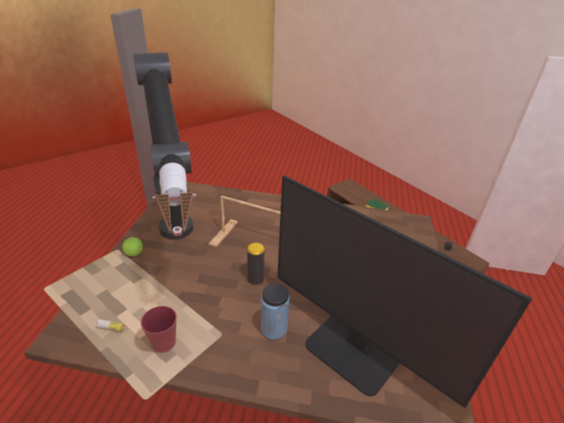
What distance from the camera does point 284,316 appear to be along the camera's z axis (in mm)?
1004

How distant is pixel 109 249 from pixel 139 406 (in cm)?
119.3

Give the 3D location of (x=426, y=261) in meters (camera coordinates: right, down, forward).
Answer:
(0.281, 0.096, 0.745)

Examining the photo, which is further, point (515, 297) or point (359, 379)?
point (359, 379)

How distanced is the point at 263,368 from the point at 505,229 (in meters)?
2.125

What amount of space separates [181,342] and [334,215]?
54.1 centimetres

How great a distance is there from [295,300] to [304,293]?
10.8cm

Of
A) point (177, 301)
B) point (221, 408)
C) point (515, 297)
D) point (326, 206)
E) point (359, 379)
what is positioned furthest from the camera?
point (221, 408)

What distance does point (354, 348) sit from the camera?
1025 mm

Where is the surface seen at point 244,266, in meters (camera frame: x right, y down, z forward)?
(-0.123, 0.181, 1.277)

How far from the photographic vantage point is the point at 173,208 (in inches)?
52.04

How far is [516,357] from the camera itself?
208.2 cm

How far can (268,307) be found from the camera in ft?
3.199

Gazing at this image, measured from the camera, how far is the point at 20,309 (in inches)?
86.58

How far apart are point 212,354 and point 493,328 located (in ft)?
2.169

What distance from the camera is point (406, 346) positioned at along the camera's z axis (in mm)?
880

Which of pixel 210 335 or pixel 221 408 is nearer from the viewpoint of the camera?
pixel 210 335

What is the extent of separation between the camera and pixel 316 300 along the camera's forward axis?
1.043m

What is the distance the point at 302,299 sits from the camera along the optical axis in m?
1.170

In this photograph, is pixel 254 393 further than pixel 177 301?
No

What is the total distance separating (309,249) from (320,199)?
0.158 m

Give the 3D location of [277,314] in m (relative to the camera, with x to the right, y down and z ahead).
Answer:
(-0.012, 0.262, 0.983)

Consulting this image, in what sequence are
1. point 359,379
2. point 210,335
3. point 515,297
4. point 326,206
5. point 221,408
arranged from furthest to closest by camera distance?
1. point 221,408
2. point 210,335
3. point 359,379
4. point 326,206
5. point 515,297
